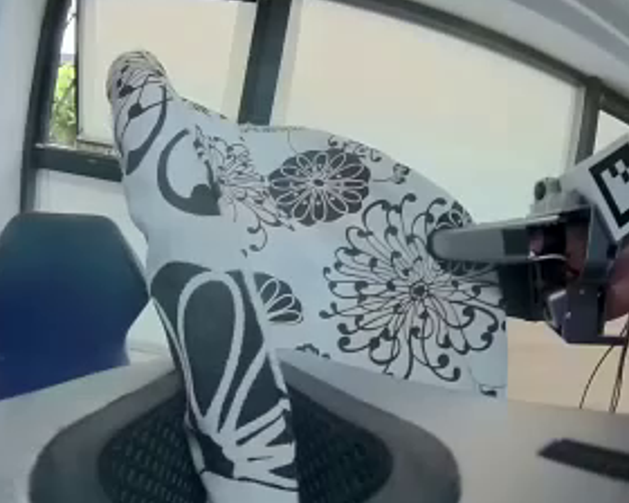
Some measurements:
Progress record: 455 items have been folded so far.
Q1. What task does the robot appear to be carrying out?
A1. Handling a patterned cloth

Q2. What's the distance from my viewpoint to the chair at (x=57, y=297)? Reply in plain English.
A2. Looks like 686 millimeters.

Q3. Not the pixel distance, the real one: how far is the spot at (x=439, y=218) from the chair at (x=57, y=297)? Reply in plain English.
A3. Around 840 millimeters, point to point.

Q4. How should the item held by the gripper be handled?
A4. Grip it firmly but gently, and move it slowly so that it does not snag or slip.

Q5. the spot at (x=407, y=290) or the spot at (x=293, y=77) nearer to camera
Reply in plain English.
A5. Closer: the spot at (x=407, y=290)

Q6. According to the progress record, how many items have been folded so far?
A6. 455 items

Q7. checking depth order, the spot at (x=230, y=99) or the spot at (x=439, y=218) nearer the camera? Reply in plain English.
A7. The nearer one is the spot at (x=439, y=218).

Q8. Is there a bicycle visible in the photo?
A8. No, there is not.

